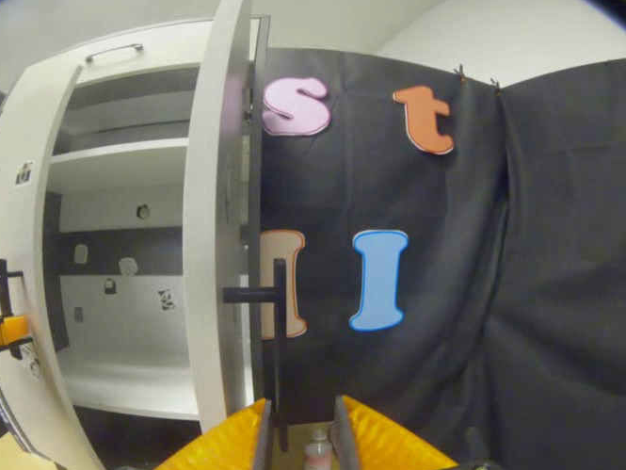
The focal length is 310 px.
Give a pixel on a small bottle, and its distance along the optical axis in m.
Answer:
[317,460], 0.516 m

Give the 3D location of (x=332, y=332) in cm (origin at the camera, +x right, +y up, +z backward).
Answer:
(5.8, -31.1, -81.1)

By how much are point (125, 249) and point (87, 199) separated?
19.6 cm

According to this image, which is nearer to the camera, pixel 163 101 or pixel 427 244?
pixel 163 101

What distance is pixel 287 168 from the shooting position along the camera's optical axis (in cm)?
78.0

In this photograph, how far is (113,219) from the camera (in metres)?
0.641

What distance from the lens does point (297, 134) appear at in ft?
2.582

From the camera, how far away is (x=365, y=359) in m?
0.841

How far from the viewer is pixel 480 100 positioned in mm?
893

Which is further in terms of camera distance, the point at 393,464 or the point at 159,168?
the point at 159,168

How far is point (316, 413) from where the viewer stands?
0.809m

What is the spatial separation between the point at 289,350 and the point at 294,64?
967mm

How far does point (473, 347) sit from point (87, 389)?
1.170 m

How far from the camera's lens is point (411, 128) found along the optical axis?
33.64 inches

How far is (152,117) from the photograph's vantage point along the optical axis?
63.1cm

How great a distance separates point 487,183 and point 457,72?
518 millimetres

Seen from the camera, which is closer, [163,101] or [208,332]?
[208,332]

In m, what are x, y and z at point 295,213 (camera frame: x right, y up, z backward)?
(-0.046, 0.064, -0.781)
